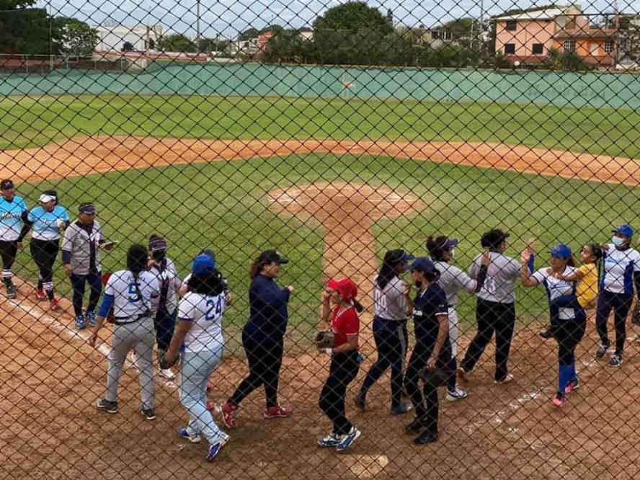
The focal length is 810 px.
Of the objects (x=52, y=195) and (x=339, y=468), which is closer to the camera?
(x=339, y=468)

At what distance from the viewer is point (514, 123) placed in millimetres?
34315

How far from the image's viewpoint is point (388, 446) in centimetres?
783

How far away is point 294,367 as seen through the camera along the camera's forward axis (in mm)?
9861

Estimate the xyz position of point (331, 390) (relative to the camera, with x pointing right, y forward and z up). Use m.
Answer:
(0.11, 7.73, -1.44)

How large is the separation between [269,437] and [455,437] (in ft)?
6.02

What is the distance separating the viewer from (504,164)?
25.2 m

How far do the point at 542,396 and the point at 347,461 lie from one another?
2.67 metres

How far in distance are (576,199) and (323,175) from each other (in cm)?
685

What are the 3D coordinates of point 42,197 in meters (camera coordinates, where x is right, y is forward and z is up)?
(-3.98, 11.65, 0.62)

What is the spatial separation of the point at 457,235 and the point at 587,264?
6.03m

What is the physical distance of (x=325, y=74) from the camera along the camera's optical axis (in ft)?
22.2

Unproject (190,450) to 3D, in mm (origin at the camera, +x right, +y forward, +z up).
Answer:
(-1233, 7759, -2004)

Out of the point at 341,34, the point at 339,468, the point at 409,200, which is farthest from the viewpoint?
the point at 409,200

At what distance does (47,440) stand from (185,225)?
29.7ft

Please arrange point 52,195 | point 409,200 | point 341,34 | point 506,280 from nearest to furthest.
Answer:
point 341,34
point 506,280
point 52,195
point 409,200

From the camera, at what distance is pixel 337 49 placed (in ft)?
17.5

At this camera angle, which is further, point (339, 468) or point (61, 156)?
point (61, 156)

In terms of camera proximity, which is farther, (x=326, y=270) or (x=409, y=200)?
(x=409, y=200)

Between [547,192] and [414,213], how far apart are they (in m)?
4.61

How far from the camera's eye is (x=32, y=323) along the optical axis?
11119 millimetres

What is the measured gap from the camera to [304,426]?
27.2 feet

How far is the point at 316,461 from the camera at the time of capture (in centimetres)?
753
